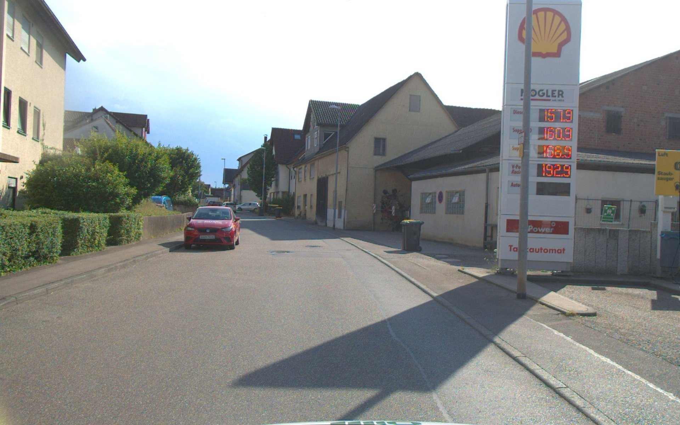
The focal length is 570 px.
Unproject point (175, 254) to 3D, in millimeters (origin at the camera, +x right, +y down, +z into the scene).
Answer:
(-5401, 1384, 18188)

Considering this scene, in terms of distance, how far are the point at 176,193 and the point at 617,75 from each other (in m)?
36.0

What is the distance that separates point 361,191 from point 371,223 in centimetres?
233

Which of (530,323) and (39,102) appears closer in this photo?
(530,323)

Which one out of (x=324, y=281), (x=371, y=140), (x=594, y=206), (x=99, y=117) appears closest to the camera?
(x=324, y=281)

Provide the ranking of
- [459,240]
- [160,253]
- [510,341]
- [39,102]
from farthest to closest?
[459,240]
[39,102]
[160,253]
[510,341]

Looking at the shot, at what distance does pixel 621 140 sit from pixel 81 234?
2724 cm

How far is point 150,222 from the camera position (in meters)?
22.3

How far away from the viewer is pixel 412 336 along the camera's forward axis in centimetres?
680

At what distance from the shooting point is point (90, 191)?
18178 mm

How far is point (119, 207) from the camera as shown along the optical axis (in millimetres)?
19217

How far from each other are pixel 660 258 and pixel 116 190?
16.1 meters

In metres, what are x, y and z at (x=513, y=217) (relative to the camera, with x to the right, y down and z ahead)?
(3.89, 0.18, 13.27)

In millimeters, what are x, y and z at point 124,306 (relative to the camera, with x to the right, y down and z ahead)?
(-3350, 1412, 8677)

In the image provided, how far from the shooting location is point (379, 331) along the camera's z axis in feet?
23.2

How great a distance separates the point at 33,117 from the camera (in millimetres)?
21175

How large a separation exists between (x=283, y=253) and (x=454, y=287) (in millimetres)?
9800

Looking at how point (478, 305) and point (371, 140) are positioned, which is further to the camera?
point (371, 140)

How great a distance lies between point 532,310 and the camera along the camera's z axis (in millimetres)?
8420

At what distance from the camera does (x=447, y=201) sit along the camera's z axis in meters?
26.8

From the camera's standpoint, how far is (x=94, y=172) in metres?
18.7

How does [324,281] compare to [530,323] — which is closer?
[530,323]

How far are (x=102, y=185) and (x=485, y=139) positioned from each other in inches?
727
